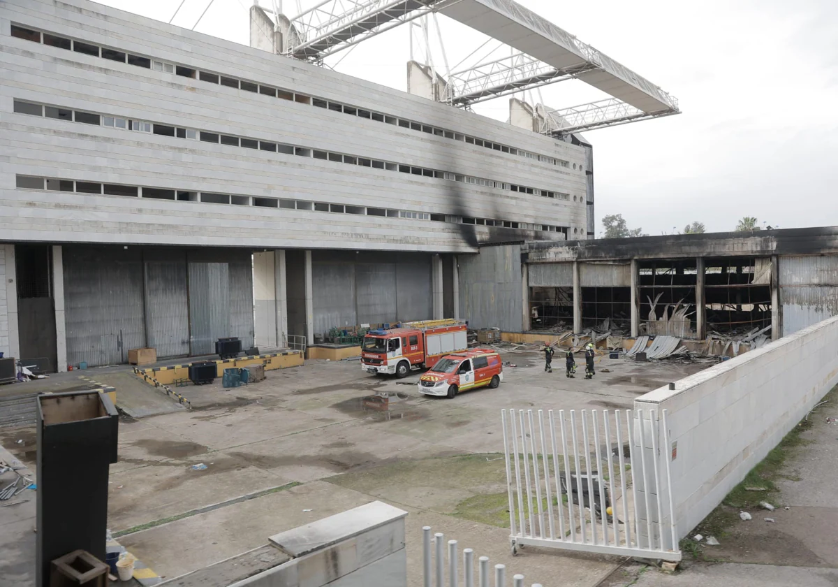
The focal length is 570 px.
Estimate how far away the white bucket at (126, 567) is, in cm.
843.0
